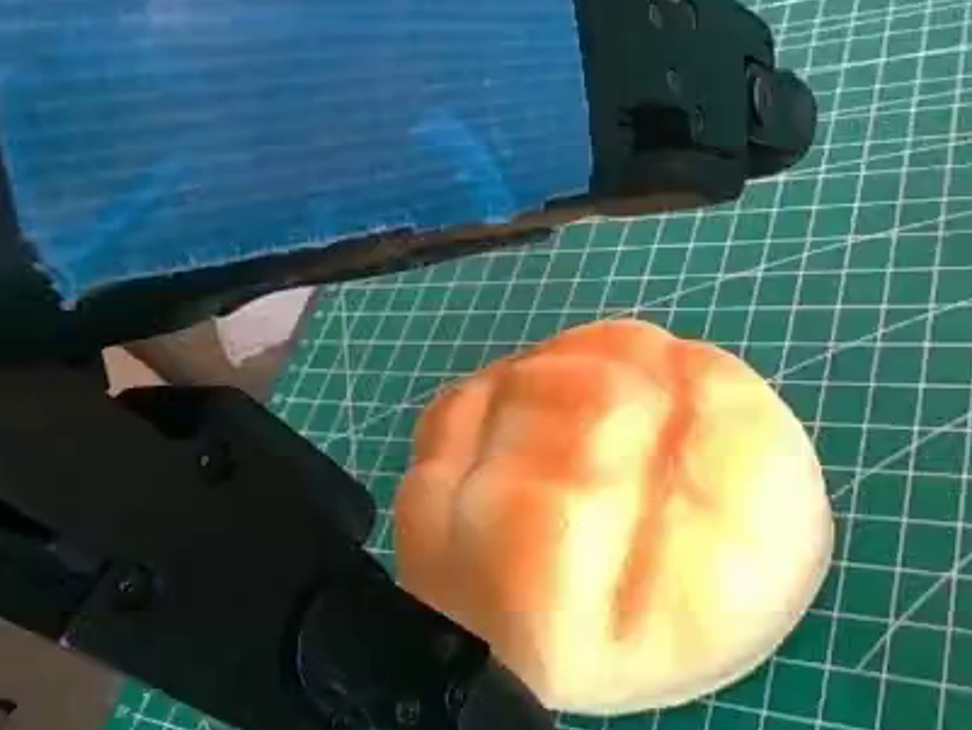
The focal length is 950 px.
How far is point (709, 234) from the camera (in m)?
0.235
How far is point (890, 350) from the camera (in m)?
0.197
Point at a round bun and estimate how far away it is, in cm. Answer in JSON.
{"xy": [616, 512], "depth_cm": 15.0}
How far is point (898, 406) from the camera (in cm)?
18.9
